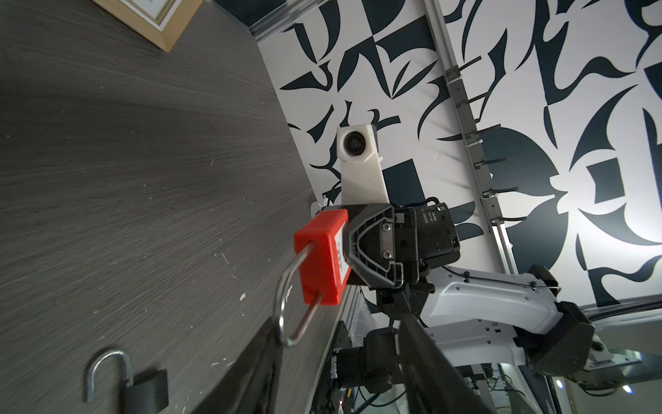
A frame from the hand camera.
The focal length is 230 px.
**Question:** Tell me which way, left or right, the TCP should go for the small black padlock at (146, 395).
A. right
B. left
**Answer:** B.

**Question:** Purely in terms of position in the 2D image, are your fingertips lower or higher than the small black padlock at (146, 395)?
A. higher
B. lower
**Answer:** A.

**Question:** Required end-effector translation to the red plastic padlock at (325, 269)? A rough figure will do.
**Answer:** left: 1 centimetre, up: 0 centimetres, forward: 3 centimetres

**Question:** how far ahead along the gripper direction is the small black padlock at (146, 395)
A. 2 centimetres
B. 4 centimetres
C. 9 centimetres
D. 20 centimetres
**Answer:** B.

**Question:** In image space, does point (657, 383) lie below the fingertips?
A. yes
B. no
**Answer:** A.

